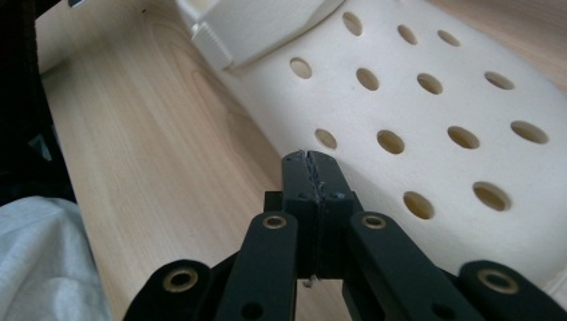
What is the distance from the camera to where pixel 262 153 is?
7.20 inches

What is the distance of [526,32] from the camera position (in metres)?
0.17

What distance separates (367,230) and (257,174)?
114 mm

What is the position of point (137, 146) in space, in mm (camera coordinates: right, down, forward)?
(-109, -11, 217)

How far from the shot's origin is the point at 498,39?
0.17 meters

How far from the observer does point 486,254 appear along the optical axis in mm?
93

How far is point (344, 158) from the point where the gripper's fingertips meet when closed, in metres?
0.02

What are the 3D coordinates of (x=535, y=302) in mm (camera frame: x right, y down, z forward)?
(45, 25, 51)

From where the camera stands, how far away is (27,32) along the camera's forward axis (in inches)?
10.14

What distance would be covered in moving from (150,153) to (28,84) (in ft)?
0.55

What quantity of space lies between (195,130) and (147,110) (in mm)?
55

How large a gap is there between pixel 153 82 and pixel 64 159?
0.10 m

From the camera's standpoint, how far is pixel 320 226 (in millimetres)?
80

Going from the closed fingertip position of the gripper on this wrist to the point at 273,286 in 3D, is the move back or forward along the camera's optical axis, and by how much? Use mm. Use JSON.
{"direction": "back", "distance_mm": 59}

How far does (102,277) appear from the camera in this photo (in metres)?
0.18

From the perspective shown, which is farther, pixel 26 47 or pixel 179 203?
pixel 26 47

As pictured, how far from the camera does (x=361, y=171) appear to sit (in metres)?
0.12

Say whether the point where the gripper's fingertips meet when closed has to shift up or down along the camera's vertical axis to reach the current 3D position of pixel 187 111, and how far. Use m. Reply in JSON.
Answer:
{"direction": "up", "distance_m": 0.045}

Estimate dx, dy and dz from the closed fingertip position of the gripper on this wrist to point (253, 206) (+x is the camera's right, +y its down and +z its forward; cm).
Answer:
(-2.6, 1.8, 5.7)

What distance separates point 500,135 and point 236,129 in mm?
145

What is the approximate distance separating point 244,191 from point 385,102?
0.308 ft

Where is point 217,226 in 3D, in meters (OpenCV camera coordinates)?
(-0.038, 0.039, 0.171)

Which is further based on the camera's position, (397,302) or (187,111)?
(187,111)

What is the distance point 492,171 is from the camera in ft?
0.35

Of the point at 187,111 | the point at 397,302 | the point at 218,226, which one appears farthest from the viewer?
the point at 187,111

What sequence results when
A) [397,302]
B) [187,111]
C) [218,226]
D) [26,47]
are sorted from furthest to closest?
[26,47]
[187,111]
[218,226]
[397,302]

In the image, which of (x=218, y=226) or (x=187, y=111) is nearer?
(x=218, y=226)
